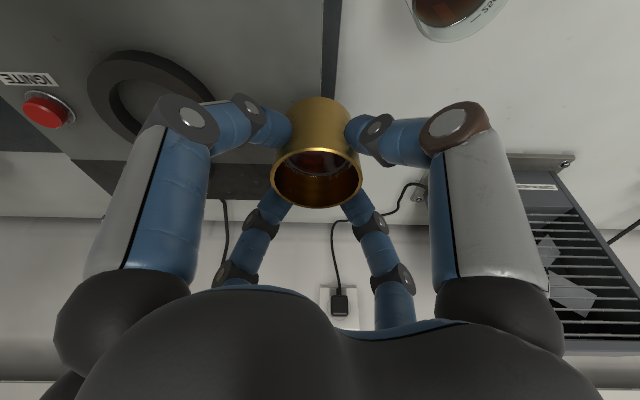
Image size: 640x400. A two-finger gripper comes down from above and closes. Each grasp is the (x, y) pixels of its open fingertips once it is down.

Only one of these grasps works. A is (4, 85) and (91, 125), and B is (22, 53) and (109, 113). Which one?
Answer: A

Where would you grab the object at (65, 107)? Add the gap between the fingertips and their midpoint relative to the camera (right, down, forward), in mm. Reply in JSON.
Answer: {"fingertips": [[12, 82], [83, 127]], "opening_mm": 49, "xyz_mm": [-237, -82, 215]}

